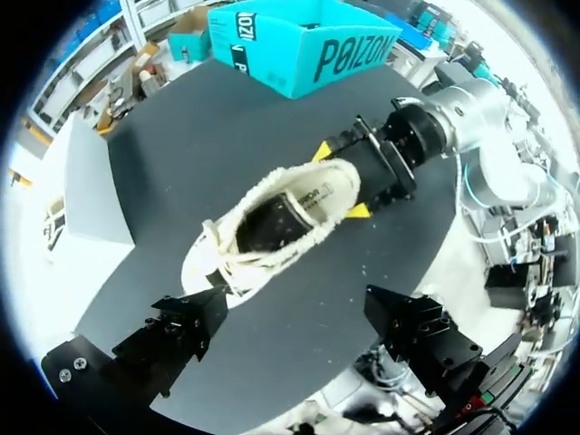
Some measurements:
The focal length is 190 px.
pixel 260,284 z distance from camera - 173mm
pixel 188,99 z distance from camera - 285mm
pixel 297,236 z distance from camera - 185mm
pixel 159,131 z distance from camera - 264mm
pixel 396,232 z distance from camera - 279mm
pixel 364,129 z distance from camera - 229mm
